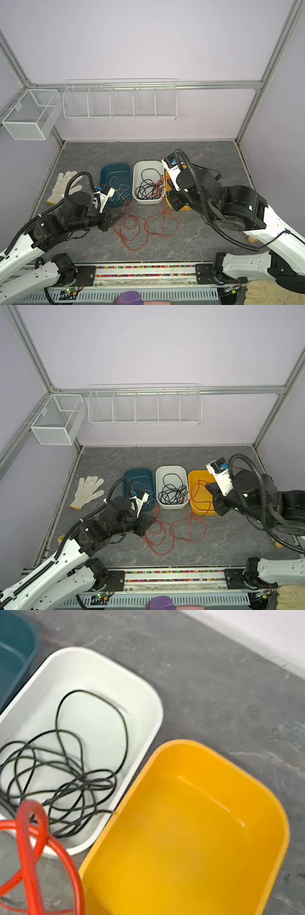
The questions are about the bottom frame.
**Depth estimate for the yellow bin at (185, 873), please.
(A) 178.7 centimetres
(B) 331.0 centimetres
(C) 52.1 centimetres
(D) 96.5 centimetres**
C

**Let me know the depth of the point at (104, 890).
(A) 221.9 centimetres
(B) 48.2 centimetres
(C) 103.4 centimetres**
B

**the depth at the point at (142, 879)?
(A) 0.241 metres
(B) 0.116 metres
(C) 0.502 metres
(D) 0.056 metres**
C

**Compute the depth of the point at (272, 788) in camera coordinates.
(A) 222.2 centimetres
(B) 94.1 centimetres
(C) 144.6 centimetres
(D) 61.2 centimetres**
D

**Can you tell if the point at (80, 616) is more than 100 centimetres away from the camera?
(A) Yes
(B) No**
B

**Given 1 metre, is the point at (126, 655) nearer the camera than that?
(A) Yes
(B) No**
A

